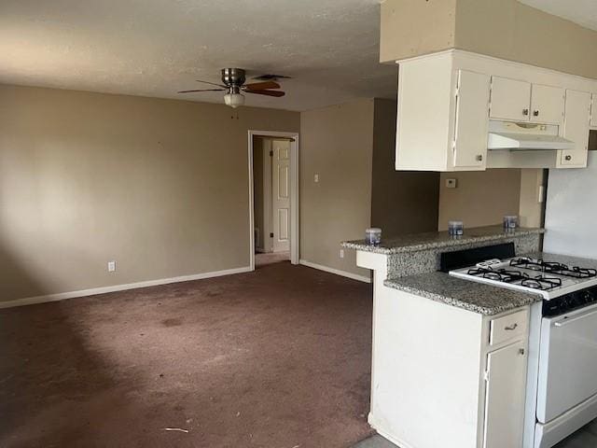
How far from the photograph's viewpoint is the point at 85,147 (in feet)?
16.3

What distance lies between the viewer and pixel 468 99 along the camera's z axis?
2.21 metres

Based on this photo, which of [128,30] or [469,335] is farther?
[128,30]

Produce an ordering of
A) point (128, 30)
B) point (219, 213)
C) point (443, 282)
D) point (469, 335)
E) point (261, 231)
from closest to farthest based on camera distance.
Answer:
point (469, 335)
point (443, 282)
point (128, 30)
point (219, 213)
point (261, 231)

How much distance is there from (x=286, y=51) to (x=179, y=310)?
284cm

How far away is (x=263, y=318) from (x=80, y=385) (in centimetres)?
179

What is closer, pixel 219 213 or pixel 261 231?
pixel 219 213

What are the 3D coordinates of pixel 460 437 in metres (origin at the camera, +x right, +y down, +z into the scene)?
(0.75, 0.98, 2.00)

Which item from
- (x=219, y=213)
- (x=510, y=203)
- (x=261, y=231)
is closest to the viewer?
(x=510, y=203)

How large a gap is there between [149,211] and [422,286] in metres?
4.12

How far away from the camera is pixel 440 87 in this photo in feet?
7.16

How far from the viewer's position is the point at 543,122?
262 cm

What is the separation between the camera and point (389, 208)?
581 cm

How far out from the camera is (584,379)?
2391 millimetres

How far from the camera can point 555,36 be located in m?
2.61

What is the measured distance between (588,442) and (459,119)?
1.93m

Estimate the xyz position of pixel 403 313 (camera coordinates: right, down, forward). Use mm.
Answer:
(550, 467, 2271)

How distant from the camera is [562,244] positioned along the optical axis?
3023 millimetres

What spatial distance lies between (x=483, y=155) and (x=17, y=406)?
10.5 ft

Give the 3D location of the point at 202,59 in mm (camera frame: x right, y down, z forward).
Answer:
(-778, -1339, 3521)

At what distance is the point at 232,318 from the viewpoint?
14.3 feet

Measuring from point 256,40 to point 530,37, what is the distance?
1719 mm

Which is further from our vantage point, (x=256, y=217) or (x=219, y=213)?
(x=256, y=217)
